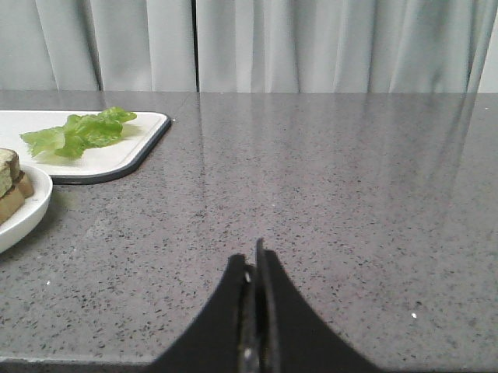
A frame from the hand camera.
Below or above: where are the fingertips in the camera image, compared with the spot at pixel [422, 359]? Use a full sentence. In the camera image, the fingertips are above the spot at pixel [422, 359].
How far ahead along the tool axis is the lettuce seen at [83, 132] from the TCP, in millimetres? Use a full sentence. Moving straight along its axis, the tool tip reaches the level of the lettuce seen at [83, 132] after 352 millimetres.
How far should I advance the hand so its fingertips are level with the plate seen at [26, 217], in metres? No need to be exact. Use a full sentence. For the fingertips to be even with the plate seen at [26, 217], the arm must advance 0.15 metres.
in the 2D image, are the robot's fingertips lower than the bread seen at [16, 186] Yes.
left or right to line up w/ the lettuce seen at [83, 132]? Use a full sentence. Aligning the TCP with the lettuce seen at [83, 132] requires a shift to the left.
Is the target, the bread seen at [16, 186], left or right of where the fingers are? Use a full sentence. The bread seen at [16, 186] lies to the gripper's left.
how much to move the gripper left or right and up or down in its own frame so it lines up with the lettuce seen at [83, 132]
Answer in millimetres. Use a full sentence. The in-plane displacement from the gripper axis to the lettuce seen at [83, 132] amounts to 201 millimetres left and 41 millimetres down.
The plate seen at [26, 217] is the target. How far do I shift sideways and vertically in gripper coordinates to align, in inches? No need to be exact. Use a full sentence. The alignment correction needed for the plate seen at [26, 217] in the end effector's frame is 6 inches left and 2 inches down.
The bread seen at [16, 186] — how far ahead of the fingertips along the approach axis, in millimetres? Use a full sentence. In the gripper's forward direction, the gap from the tips to the bread seen at [16, 186] measures 203 millimetres.
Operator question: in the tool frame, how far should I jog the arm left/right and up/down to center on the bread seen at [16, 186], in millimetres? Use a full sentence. The sideways and vertical offset from the gripper's axis to the bread seen at [16, 186] is 198 millimetres left and 51 millimetres down.
